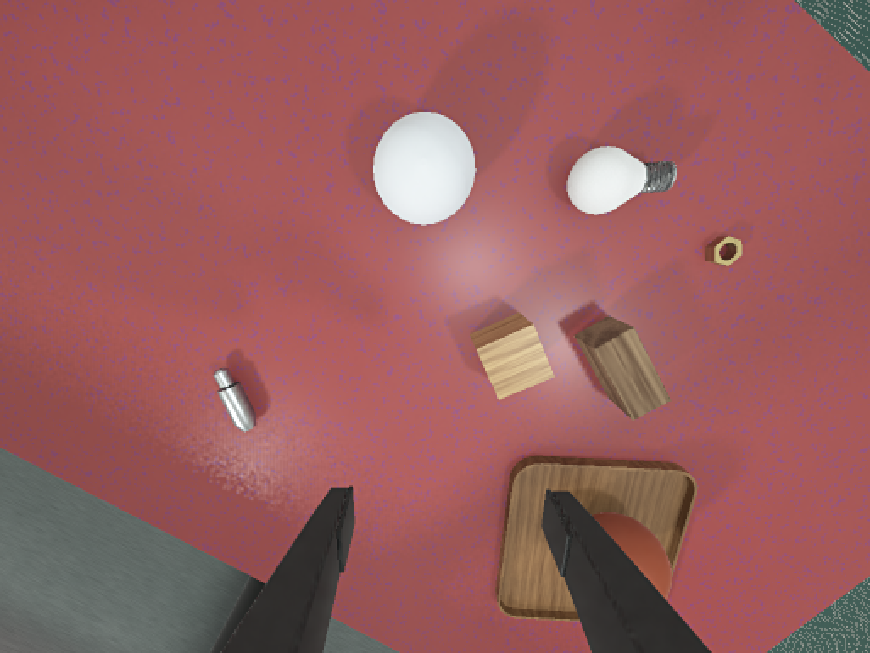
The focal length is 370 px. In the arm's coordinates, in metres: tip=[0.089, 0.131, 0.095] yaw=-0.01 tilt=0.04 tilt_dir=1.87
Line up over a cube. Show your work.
Cube: pixel (513, 355)
Going straight down, the gripper lands at: (437, 368)
Error right in the image ≈ 0.045 m
Error up in the image ≈ 0.022 m
Image right, in the arm's axes = (cos(yaw), sin(yaw)) = (cos(-0.01), sin(-0.01)) = (1.000, -0.010)
Image up, in the arm's axes = (-sin(yaw), cos(yaw)) = (0.010, 1.000)
Move = error right × image right + error up × image up = 0.045 × (1.000, -0.010) + 0.022 × (0.010, 1.000) = (0.045, 0.022) m
Target = tip + move = (0.089, 0.131) + (0.045, 0.022) = (0.134, 0.153) m
Distance to move = √(0.045² + 0.022²) = 0.050 m
Lined up before moving (within 0.02 m)? 0.050 ≥ 0.02, so no
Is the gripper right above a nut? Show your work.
Nut: pixel (730, 253)
Going straight down, the gripper lands at: (437, 368)
Error right in the image ≈ 0.186 m
Error up in the image ≈ 0.083 m
Image right, in the arm's axes = (cos(yaw), sin(yaw)) = (cos(-0.01), sin(-0.01)) = (1.000, -0.010)
Image up, in the arm's axes = (-sin(yaw), cos(yaw)) = (0.010, 1.000)
Move = error right × image right + error up × image up = 0.186 × (1.000, -0.010) + 0.083 × (0.010, 1.000) = (0.187, 0.081) m
Target = tip + move = (0.089, 0.131) + (0.187, 0.081) = (0.276, 0.212) m
Distance to move = √(0.187² + 0.081²) = 0.204 m
Lined up (within 0.02 m)? 0.204 ≥ 0.02, so no
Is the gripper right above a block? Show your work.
Block: pixel (623, 367)
Going straight down, the gripper lands at: (437, 368)
Error right in the image ≈ 0.115 m
Error up in the image ≈ 0.015 m
Image right, in the arm's axes = (cos(yaw), sin(yaw)) = (cos(-0.01), sin(-0.01)) = (1.000, -0.010)
Image up, in the arm's axes = (-sin(yaw), cos(yaw)) = (0.010, 1.000)
Move = error right × image right + error up × image up = 0.115 × (1.000, -0.010) + 0.015 × (0.010, 1.000) = (0.115, 0.014) m
Target = tip + move = (0.089, 0.131) + (0.115, 0.014) = (0.204, 0.145) m
Distance to move = √(0.115² + 0.014²) = 0.116 m
Lined up (within 0.02 m)? 0.116 ≥ 0.02, so no
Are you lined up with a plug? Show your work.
Plug: pixel (234, 401)
Going straight down, the gripper lands at: (437, 368)
Error right in the image ≈ -0.146 m
Error up in the image ≈ -0.020 m
Image right, in the arm's axes = (cos(yaw), sin(yaw)) = (cos(-0.01), sin(-0.01)) = (1.000, -0.010)
Image up, in the arm's axes = (-sin(yaw), cos(yaw)) = (0.010, 1.000)
Move = error right × image right + error up × image up = -0.146 × (1.000, -0.010) + (-0.020) × (0.010, 1.000) = (-0.146, -0.019) m
Target = tip + move = (0.089, 0.131) + (-0.146, -0.019) = (-0.057, 0.112) m
Distance to move = √((-0.146)² + (-0.019)²) = 0.147 m
Lined up (within 0.02 m)? 0.147 ≥ 0.02, so no
